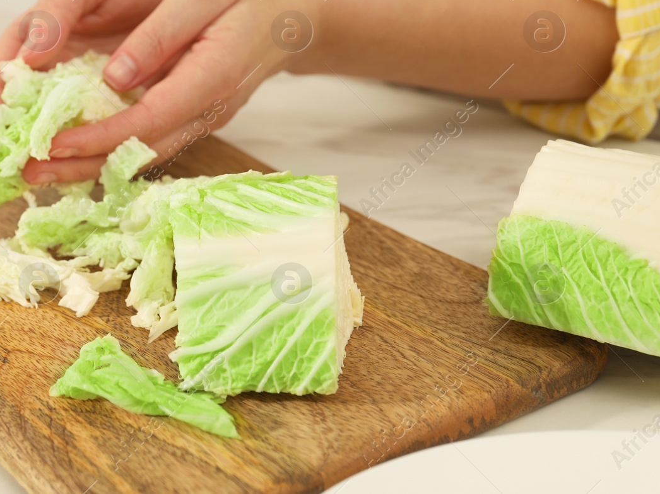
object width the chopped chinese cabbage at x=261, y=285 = 8.1 cm
